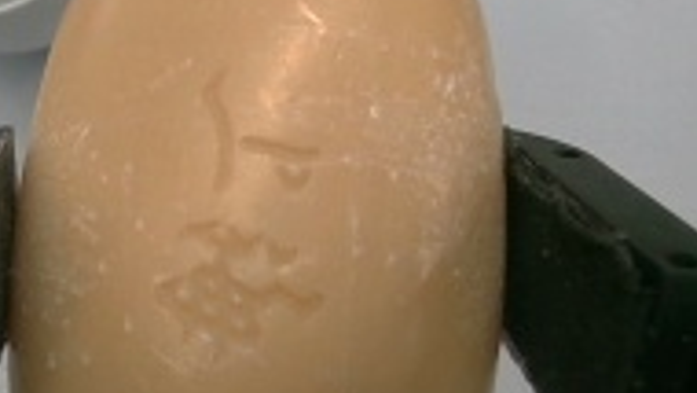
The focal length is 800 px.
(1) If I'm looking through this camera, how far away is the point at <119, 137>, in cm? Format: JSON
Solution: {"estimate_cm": 8.0}
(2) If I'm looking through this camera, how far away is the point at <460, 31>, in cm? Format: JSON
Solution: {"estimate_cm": 9.2}
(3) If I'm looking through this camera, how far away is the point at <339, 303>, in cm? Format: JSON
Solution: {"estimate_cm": 7.8}
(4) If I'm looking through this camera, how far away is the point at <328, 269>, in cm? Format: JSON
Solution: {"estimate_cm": 7.8}
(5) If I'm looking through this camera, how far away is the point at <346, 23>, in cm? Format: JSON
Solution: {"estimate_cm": 8.5}
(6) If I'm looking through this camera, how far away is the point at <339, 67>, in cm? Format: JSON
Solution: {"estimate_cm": 8.3}
